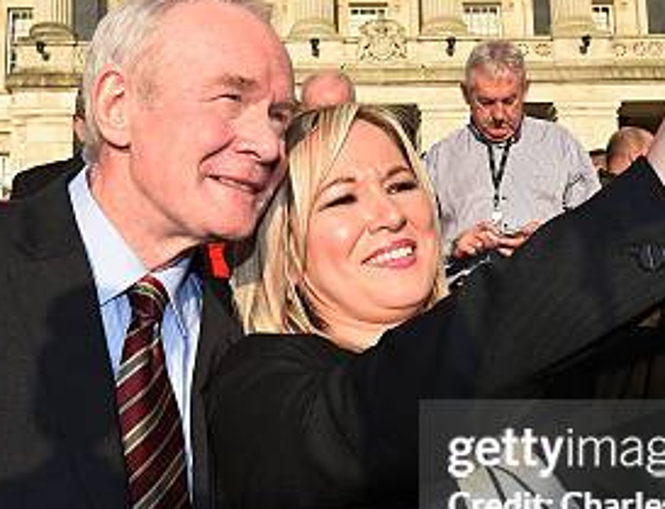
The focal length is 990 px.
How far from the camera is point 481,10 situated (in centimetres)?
3947

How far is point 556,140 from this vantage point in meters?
6.16

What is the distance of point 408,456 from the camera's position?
1425 millimetres

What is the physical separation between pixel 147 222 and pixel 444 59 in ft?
98.4

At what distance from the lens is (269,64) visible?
6.99ft

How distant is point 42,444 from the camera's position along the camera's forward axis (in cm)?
177

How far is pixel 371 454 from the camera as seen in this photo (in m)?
1.45

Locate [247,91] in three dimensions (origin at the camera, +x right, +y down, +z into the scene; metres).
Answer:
(-0.18, -0.35, 2.10)

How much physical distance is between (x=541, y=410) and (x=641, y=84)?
1267 inches

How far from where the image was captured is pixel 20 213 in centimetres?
207

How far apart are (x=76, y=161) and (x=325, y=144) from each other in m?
2.39

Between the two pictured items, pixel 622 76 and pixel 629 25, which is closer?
pixel 622 76

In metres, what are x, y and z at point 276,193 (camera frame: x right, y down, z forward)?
(-0.12, -0.13, 2.05)

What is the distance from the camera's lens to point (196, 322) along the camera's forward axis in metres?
2.24

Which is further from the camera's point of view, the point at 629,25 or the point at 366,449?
the point at 629,25

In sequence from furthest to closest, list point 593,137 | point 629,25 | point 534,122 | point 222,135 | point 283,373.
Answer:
point 629,25 → point 593,137 → point 534,122 → point 222,135 → point 283,373

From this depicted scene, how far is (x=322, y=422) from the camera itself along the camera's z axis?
59.3 inches

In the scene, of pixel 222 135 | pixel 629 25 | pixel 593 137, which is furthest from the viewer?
pixel 629 25

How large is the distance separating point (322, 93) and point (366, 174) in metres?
3.22

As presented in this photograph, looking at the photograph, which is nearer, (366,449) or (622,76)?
(366,449)

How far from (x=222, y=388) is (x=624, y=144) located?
4939mm

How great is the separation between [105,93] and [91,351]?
64 centimetres

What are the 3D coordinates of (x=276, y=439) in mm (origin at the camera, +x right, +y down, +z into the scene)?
(-92, 302, 1593)
